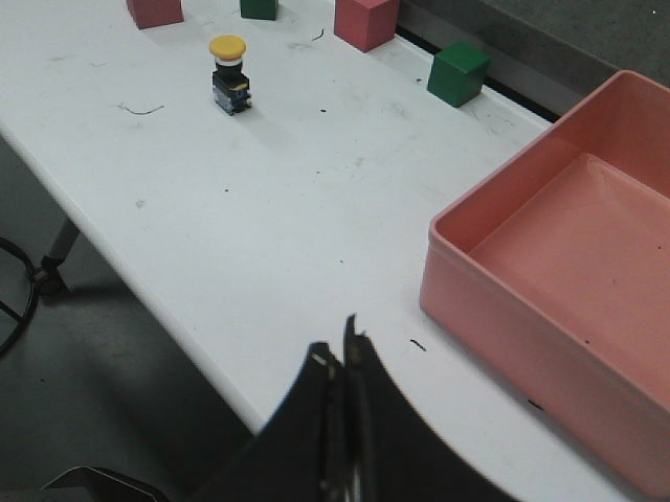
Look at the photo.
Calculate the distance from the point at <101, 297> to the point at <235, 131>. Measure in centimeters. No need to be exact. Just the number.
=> 85
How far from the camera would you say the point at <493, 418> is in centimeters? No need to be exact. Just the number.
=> 39
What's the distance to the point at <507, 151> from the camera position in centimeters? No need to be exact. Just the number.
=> 57
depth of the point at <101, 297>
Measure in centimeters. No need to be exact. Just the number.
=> 124
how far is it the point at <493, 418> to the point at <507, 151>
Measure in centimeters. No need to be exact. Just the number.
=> 31
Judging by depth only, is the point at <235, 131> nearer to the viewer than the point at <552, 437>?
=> no
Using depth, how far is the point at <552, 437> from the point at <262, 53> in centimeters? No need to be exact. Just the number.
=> 54
